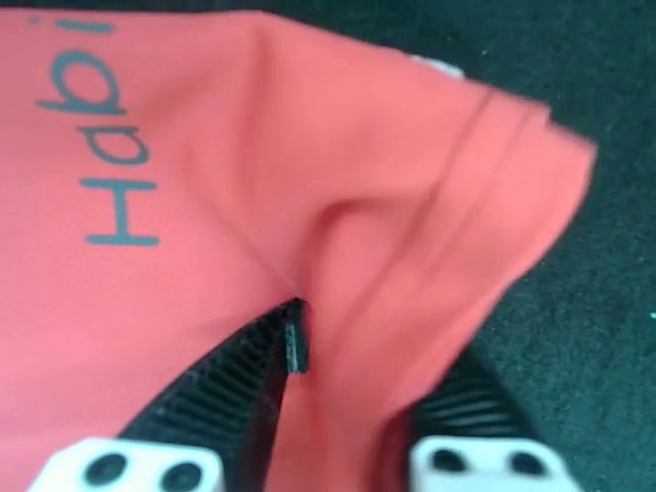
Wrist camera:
### Does the camera see the spot at (570, 411) from a shorter distance than the spot at (116, 466)? Answer yes or no.
No.

### What is the distance between the camera and the spot at (509, 408)? No need to be exact. Don't use digits.
Nine centimetres.

### Range to the spot at (243, 440)? No need to be exact. Don't use digits.
Eight centimetres.

### which one closer to camera, the spot at (637, 362) or the spot at (207, 449)?
The spot at (207, 449).

